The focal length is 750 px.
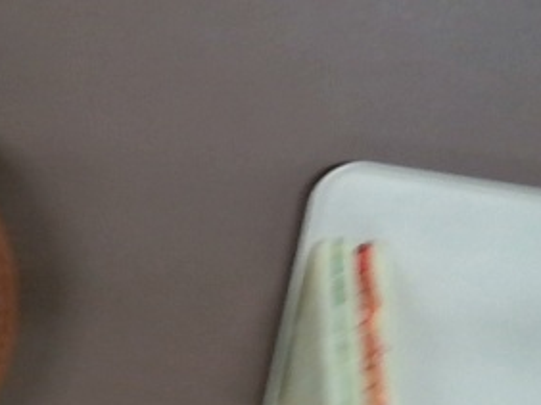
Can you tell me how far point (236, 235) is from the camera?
550mm

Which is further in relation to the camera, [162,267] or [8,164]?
[162,267]

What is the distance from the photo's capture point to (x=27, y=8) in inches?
19.47

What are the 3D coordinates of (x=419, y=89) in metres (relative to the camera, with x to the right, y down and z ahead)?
(0.102, -0.080, 0.551)

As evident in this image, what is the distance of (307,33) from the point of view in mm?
530

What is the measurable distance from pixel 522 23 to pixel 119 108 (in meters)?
0.287

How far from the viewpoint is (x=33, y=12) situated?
496mm

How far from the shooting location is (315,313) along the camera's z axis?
549mm

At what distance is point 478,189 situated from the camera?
571 millimetres

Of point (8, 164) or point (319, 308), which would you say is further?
point (319, 308)

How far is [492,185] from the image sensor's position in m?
0.573

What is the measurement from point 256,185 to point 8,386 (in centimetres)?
24.2

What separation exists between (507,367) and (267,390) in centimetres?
18.5

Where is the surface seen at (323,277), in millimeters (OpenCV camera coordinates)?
(37, 55, 558)

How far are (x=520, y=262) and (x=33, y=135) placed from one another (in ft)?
1.215

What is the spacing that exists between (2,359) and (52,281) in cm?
7.2

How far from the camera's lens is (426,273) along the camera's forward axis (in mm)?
577

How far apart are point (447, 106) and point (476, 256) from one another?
11.4 centimetres

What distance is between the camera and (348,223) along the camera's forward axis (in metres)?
0.559

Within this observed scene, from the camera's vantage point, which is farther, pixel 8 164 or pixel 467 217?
pixel 467 217

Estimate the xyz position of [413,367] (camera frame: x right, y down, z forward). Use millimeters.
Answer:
(107, 127, 591)
